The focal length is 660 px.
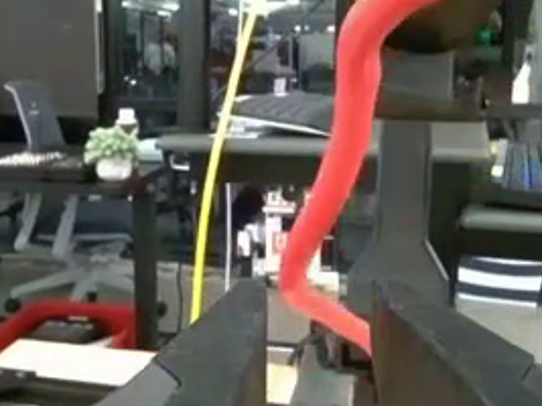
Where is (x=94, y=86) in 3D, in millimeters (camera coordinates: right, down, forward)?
(-893, -589, 3278)

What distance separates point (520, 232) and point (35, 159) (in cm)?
155.4

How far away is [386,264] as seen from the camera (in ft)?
1.505

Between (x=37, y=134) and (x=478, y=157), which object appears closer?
(x=478, y=157)

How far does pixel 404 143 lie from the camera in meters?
0.462

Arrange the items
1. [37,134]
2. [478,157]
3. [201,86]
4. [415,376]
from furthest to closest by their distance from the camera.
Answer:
[37,134] → [201,86] → [478,157] → [415,376]

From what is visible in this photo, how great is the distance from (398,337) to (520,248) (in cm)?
80.7

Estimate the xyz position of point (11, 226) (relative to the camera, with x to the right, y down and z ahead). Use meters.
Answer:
(-1.328, 0.119, 3.305)

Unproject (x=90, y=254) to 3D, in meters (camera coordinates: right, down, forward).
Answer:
(-0.819, 0.234, 2.947)

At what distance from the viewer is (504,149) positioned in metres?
1.088

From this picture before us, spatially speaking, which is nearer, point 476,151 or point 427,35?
point 427,35

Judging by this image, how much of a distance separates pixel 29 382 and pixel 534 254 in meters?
0.611

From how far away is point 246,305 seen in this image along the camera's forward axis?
0.301 ft

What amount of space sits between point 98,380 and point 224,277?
8.669 feet

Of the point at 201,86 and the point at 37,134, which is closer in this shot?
the point at 201,86

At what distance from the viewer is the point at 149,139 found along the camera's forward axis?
2.037 m

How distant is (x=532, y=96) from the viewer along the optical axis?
335.9cm

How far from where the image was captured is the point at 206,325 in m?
0.084

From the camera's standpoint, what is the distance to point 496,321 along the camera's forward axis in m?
2.836

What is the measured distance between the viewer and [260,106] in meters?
1.033

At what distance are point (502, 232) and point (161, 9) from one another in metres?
2.825

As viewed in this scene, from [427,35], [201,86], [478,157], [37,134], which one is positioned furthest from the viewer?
[37,134]

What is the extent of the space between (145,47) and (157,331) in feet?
5.487
